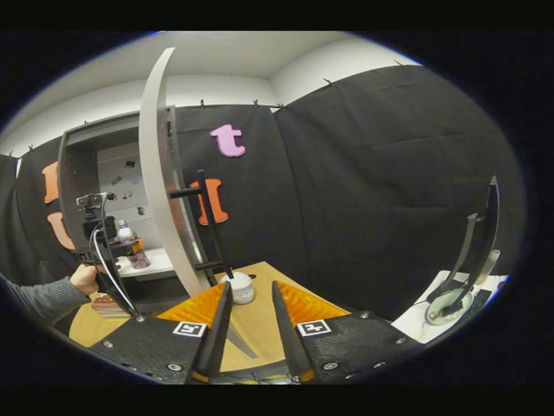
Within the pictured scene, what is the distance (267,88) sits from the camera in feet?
4.970

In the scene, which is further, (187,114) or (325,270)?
(325,270)

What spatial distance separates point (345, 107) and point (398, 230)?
2.731ft

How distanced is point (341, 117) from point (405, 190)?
588 mm

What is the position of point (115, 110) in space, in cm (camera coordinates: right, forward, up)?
(-117.0, 77.9, 87.6)

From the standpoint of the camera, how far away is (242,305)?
0.768 meters

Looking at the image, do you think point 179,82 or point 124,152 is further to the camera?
point 179,82

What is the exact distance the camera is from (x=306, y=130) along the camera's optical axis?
3.770 feet

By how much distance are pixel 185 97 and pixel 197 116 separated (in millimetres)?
361

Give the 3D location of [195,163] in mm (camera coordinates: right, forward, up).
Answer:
(-484, 997, 309)

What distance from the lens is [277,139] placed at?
1.269 m

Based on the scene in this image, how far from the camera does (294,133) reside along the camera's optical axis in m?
1.224

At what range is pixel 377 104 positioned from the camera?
0.712 metres

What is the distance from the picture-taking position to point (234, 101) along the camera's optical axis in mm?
1327

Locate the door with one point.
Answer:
(156, 173)

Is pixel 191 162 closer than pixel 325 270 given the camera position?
Yes

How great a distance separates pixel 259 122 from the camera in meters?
1.192

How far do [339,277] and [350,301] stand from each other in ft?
0.878
